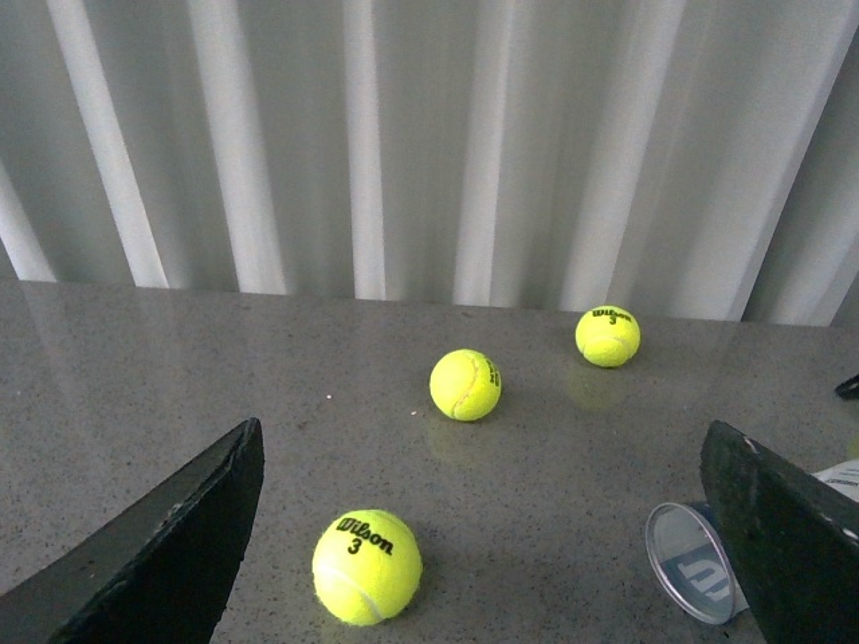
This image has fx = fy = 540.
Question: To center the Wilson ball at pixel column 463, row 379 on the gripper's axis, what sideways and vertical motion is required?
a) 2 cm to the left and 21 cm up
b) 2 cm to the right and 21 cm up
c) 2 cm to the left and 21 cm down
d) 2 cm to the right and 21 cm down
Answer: d

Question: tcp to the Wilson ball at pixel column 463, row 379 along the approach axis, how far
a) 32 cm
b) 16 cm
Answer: a

